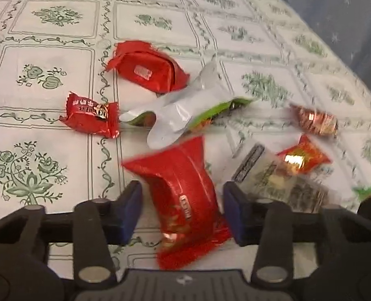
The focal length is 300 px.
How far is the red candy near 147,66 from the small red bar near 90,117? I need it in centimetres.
7
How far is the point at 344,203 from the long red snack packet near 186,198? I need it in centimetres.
14
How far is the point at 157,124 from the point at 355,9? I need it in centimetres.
74
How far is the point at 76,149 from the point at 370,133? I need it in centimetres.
28
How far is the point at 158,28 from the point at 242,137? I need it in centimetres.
14
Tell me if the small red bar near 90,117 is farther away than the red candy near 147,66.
no
